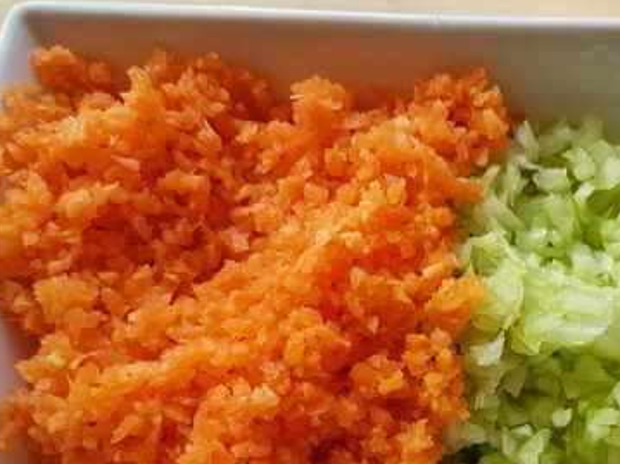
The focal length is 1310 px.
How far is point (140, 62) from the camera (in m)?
0.270
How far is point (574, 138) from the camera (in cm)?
28.1
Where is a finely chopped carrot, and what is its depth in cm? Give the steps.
Location: (232, 295)
Edge pixels: (4, 311), (475, 285)
Span in pixels = sqrt((475 - 4)^2 + (311 - 285)^2) = 472 px
Physical span: about 9.1 cm
Depth = focal length * physical span / span in pixels = 1310 * 9.1 / 472 = 25.3 cm
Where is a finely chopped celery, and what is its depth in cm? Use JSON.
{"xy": [572, 328], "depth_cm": 25.5}
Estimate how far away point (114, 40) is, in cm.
26.7
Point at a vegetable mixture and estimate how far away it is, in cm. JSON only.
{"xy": [467, 323], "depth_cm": 25.6}
